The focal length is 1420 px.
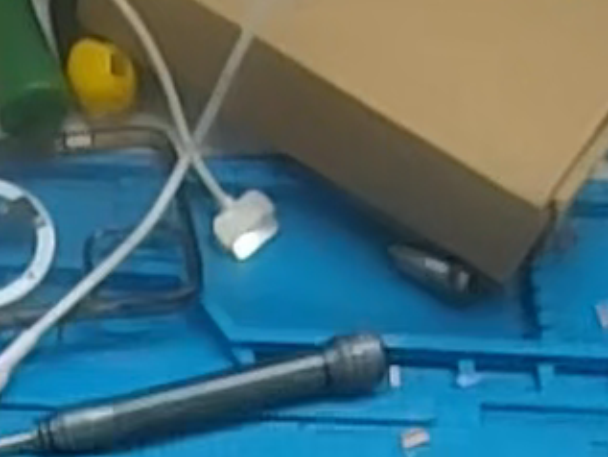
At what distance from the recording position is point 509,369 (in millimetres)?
494

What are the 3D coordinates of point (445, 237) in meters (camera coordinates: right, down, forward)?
(0.052, 0.003, 0.531)

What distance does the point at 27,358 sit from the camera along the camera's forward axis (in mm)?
463

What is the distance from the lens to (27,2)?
541mm

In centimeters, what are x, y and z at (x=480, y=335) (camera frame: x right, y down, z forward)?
(6.0, 3.7, 49.6)

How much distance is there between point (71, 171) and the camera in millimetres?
505

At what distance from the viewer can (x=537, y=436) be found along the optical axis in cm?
47.8

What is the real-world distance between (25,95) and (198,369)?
0.409ft

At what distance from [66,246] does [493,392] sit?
0.153 meters

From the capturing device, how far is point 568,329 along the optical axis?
19.84 inches

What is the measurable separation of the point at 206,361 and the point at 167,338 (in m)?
0.015

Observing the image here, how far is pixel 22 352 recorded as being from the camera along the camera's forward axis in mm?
452

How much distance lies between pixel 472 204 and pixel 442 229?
15 mm

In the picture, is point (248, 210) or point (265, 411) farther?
point (248, 210)

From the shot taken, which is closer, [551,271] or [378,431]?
[378,431]

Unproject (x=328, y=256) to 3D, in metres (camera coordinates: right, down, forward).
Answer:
(0.009, 0.010, 0.509)

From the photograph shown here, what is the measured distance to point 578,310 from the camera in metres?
0.508

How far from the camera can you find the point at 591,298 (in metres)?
0.513

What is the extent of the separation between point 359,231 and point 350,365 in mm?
72

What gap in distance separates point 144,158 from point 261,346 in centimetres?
8.5
